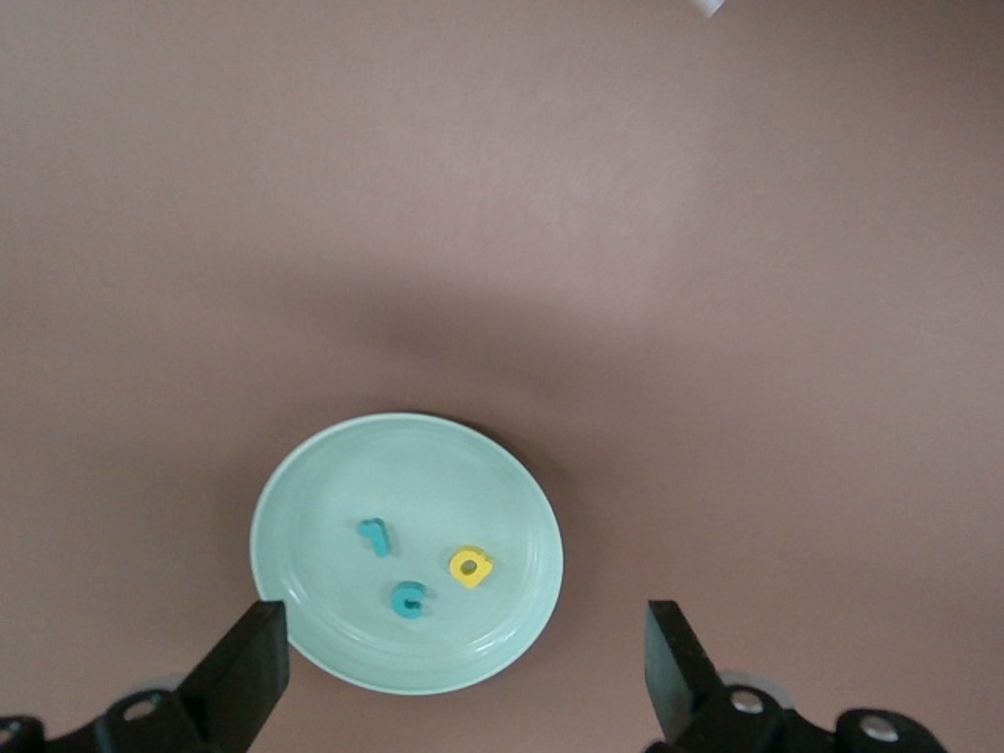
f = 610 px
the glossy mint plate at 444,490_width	197 mm.
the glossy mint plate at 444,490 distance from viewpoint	394 mm.
